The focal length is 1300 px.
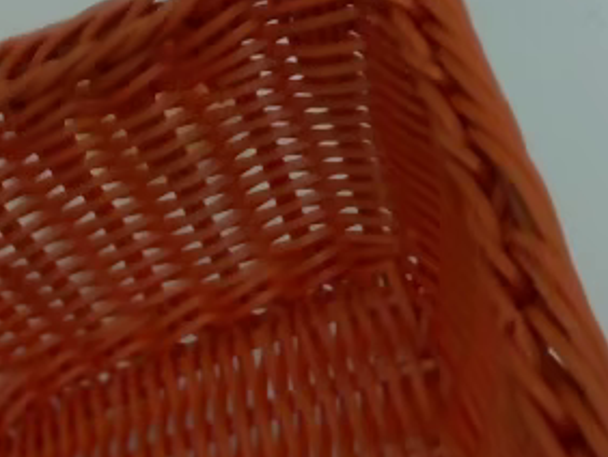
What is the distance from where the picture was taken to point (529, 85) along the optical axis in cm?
51.8

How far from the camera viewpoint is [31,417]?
0.400m

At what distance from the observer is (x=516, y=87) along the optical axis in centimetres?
51.7

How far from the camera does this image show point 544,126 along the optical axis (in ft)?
1.646

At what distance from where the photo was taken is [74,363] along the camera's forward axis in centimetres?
40.4

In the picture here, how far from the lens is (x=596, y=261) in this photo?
45.3 cm

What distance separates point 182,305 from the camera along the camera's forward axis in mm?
406

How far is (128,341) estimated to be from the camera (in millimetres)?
406
